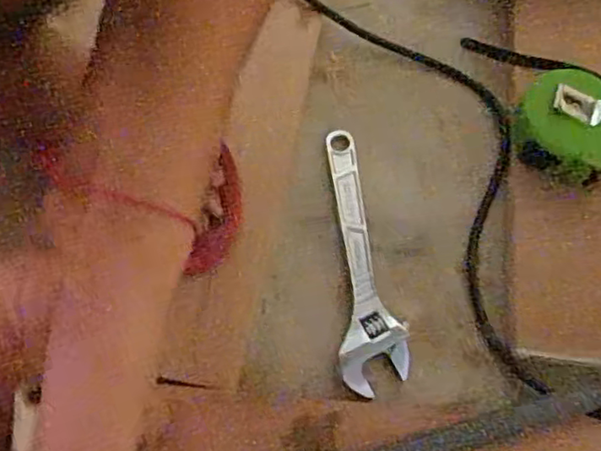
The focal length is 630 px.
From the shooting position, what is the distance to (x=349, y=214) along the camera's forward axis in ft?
1.522

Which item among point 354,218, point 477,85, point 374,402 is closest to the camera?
point 374,402

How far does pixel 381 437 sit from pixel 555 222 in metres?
0.196

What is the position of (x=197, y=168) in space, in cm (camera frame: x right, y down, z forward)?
(-4.8, -2.6, 29.2)

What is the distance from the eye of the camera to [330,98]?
0.515m

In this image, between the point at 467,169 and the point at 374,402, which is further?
the point at 467,169

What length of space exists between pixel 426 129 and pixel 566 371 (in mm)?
208

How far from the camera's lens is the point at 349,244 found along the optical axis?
0.454 meters

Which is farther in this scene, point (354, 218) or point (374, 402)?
point (354, 218)

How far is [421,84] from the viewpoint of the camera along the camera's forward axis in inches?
20.24

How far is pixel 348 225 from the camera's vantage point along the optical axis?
0.460 meters

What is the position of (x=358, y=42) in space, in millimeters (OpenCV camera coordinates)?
(48, -152, 523)

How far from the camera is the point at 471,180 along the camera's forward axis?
1.601 feet

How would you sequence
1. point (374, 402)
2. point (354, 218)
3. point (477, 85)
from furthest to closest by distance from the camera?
point (477, 85) > point (354, 218) > point (374, 402)

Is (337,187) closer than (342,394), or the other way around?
(342,394)

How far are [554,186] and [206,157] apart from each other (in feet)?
0.905

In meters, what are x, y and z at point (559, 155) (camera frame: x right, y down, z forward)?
(0.184, -0.050, 0.449)

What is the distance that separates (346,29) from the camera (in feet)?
1.713

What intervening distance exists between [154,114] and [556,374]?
313mm

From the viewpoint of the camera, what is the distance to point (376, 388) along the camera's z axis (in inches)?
16.41

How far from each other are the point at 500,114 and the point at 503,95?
0.016m

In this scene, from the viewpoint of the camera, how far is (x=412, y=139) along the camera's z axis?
1.663ft

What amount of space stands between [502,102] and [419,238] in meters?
0.125
